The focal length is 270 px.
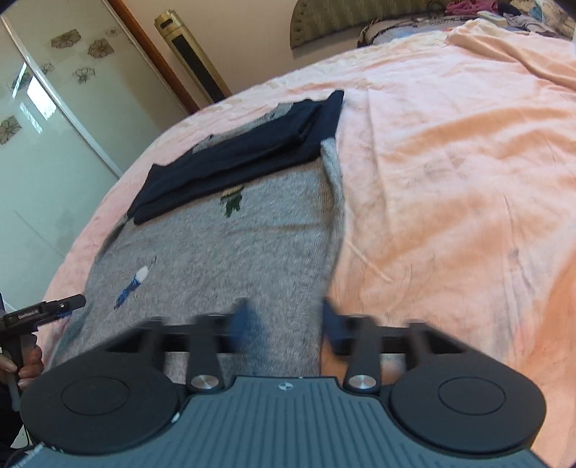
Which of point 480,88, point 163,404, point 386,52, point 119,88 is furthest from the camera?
point 119,88

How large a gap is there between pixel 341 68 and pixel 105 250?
1.848 ft

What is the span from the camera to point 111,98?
39.02 inches

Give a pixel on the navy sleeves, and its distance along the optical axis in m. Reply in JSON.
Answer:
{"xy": [244, 154], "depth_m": 0.332}

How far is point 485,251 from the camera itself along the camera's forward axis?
4.69 inches

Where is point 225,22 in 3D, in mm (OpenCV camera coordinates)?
(-316, -1163, 1048)

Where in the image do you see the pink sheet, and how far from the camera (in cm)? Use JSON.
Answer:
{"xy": [449, 180], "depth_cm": 16.1}

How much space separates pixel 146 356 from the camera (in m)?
0.06

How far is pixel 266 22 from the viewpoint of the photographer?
1.03 meters

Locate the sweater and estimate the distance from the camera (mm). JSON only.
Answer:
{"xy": [223, 244], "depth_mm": 240}

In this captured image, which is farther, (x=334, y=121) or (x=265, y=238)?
(x=334, y=121)

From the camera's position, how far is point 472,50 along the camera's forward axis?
279 mm

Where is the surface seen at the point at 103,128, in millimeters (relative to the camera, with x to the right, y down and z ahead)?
(-832, -519, 948)

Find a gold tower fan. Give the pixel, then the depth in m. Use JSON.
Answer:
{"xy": [194, 54], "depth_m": 1.046}

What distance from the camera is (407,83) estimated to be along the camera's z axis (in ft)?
0.94

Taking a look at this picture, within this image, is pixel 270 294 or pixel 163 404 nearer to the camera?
pixel 163 404

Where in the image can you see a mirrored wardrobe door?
(43, 126)

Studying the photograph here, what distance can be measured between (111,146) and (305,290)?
1.24 meters

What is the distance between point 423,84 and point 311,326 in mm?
325

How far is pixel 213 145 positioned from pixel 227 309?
33.0cm

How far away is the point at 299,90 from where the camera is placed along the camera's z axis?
44.9 centimetres

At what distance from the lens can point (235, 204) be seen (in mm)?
277
